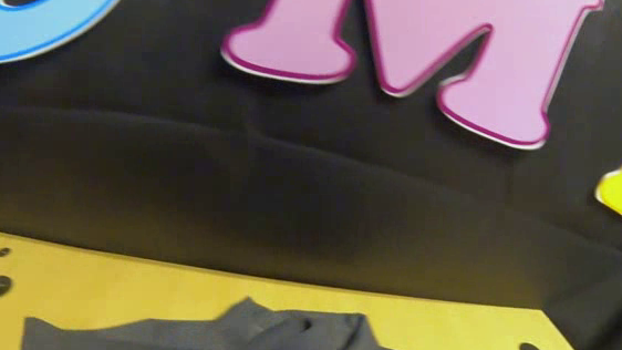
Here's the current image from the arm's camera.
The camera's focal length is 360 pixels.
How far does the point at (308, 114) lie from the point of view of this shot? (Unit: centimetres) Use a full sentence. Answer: The distance between the camera and the point at (308, 114) comes out to 34.7 cm.
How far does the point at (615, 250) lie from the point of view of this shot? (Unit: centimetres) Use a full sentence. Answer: The distance between the camera and the point at (615, 250) comes out to 45.0 cm.
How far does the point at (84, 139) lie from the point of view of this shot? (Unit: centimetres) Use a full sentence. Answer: The distance between the camera and the point at (84, 139) comes out to 34.6 cm.
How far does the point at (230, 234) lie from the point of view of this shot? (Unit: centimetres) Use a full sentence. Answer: The distance between the camera and the point at (230, 234) comes out to 43.6 cm.
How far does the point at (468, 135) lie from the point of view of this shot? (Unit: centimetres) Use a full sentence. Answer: The distance between the camera and the point at (468, 135) comes out to 35.6 cm.
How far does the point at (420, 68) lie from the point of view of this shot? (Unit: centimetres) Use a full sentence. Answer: The distance between the camera and the point at (420, 68) comes out to 31.7 cm.
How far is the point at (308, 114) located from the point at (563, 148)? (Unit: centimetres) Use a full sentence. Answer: Taking depth into account, the point at (308, 114) and the point at (563, 148) are 30.5 cm apart.
